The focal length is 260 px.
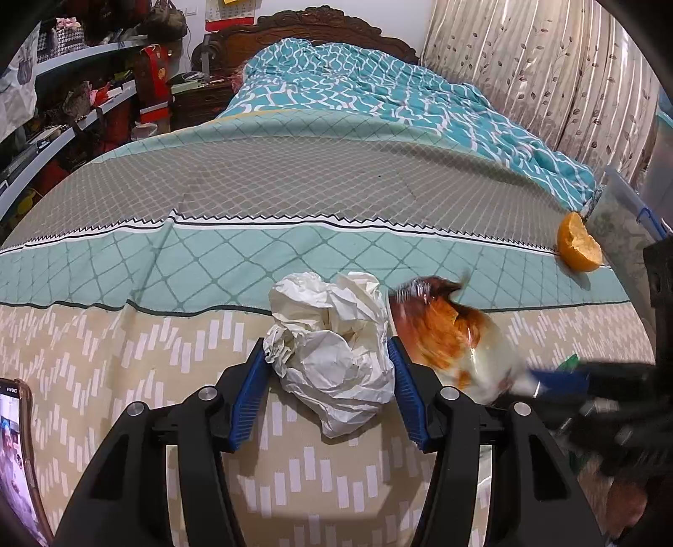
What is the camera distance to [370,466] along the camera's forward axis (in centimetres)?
9.8

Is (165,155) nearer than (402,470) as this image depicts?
No

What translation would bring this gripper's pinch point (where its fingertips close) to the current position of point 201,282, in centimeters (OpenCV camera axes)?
(-8.1, -3.5, 1.8)

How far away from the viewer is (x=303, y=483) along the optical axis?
0.294ft

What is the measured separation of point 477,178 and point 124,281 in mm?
477

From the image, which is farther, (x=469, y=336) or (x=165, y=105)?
(x=165, y=105)

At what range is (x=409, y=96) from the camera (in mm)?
870

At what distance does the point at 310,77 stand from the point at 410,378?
1.299 meters

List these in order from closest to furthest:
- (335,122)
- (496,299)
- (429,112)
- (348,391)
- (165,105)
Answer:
(348,391) < (496,299) < (335,122) < (429,112) < (165,105)

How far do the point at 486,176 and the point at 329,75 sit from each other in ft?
3.757

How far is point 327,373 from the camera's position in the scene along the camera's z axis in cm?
9.6

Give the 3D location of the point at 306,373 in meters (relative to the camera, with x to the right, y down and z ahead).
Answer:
(-0.010, 0.035, 0.097)

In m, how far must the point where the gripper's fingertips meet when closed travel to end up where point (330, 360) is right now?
0.035

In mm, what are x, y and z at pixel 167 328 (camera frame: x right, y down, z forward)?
(-93, 26, 125)

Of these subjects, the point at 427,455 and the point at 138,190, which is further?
the point at 138,190

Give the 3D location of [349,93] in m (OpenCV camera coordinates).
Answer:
(0.068, -0.685, 0.747)

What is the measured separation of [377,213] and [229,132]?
29.2 centimetres

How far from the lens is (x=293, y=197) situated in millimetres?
225

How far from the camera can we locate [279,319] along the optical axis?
4.24 inches

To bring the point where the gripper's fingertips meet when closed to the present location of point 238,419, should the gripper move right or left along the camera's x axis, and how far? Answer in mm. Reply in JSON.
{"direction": "left", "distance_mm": 28}

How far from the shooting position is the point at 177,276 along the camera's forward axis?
0.487ft

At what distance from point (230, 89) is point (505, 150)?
1536 millimetres

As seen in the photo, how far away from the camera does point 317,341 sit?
98mm

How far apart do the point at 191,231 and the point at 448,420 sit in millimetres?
201

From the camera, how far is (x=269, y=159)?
11.03 inches

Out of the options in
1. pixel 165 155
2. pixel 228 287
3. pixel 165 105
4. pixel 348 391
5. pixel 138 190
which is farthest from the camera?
pixel 165 105

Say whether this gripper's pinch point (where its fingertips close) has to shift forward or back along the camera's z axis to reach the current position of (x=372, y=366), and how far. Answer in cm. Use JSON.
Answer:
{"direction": "back", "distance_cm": 2.9}
